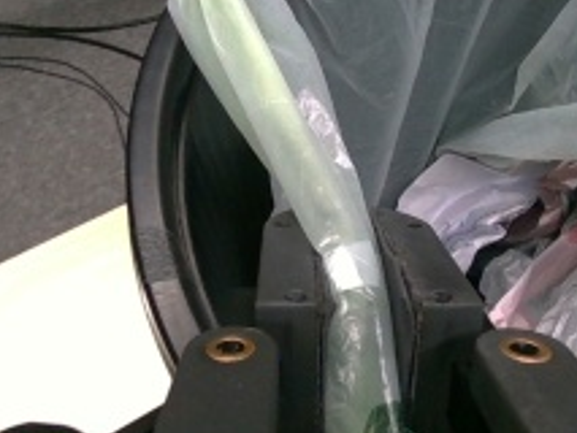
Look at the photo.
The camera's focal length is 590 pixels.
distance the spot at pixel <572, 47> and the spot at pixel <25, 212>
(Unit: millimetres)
Approximately 1131 mm
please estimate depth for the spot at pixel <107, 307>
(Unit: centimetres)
Approximately 40.8 cm
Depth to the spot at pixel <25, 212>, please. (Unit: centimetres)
Approximately 116.1 cm
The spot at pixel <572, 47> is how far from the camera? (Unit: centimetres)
Approximately 22.3 cm
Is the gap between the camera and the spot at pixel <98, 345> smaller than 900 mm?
Yes
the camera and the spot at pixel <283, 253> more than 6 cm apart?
Yes
